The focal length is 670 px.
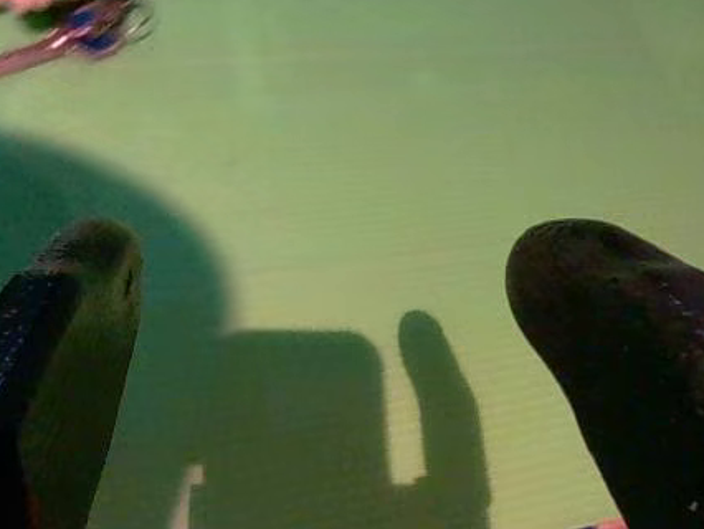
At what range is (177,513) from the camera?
0.519 ft

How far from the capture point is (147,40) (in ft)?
0.701

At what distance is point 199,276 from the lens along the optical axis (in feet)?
0.602

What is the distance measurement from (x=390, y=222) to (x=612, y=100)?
11.1 cm

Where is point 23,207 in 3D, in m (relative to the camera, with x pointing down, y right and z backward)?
(-0.016, -0.093, -0.180)

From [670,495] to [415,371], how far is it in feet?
0.377

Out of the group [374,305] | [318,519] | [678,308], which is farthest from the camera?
[374,305]

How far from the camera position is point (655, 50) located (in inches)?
10.84

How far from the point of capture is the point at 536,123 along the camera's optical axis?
9.48 inches

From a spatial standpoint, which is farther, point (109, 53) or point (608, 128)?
point (608, 128)

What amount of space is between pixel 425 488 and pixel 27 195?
13.5 cm

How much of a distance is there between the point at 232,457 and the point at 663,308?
4.71 inches

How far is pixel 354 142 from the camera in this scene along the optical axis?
0.710 feet

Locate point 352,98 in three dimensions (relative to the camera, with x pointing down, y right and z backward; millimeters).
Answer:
(-57, 0, -225)

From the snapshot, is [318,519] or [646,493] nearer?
[646,493]

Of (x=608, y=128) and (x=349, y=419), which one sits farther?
(x=608, y=128)

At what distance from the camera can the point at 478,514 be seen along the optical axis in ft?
0.588

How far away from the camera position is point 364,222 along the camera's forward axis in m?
0.204

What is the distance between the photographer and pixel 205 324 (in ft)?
0.585

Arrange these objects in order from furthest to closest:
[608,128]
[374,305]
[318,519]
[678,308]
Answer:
[608,128] → [374,305] → [318,519] → [678,308]

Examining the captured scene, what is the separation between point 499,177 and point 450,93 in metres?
0.037

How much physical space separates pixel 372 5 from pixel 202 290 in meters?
0.133

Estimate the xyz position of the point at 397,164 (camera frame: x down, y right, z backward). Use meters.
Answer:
(-0.033, 0.014, -0.217)
